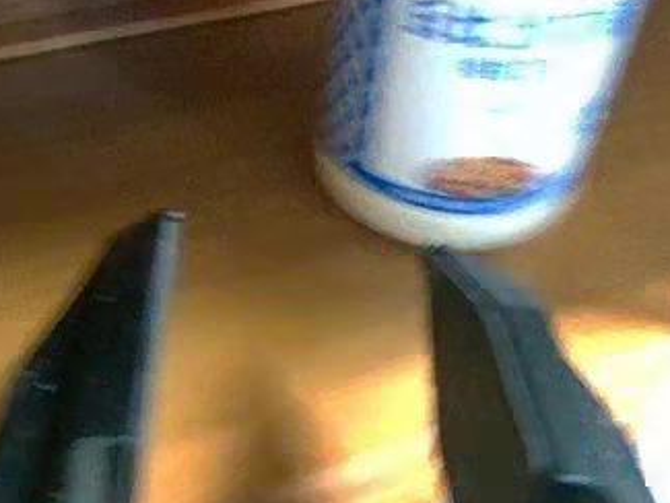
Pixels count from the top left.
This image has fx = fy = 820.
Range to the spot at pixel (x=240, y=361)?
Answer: 15.1 cm
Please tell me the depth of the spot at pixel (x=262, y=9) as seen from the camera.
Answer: 25.4 cm
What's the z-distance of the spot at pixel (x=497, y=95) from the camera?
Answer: 15.2 cm
